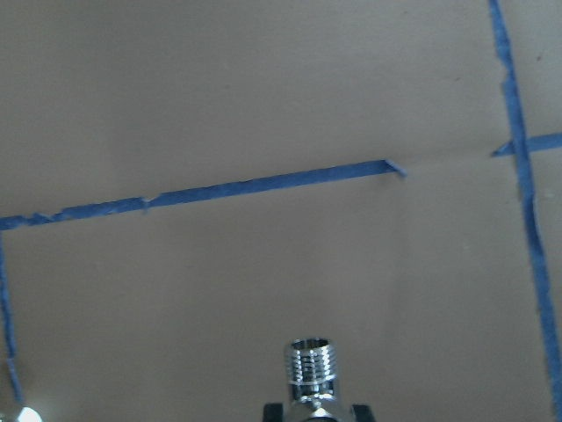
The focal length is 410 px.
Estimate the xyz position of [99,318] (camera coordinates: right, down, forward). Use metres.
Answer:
(-0.139, 0.083, 0.309)

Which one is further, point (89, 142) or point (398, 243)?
point (89, 142)

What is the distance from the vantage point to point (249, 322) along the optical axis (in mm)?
297

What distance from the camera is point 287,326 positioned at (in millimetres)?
293

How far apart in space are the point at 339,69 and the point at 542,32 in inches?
5.45

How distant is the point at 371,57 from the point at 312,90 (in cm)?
4.7

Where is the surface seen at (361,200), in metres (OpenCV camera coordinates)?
(0.056, -0.006, 0.288)

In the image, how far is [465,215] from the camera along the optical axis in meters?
0.280

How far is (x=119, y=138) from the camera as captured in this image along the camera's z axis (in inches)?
12.13

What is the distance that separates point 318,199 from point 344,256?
0.147 feet

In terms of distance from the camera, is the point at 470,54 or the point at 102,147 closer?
the point at 470,54

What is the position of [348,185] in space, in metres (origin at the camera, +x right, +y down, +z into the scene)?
(0.047, -0.017, 0.289)

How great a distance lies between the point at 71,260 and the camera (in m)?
0.312

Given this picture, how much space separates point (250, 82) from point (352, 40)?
7.9 centimetres

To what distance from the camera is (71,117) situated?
31.3 cm

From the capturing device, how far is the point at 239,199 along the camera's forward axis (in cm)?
29.8

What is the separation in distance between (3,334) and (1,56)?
219 mm

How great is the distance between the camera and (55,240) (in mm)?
313

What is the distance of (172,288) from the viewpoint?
303 mm

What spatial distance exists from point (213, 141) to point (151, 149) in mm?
48
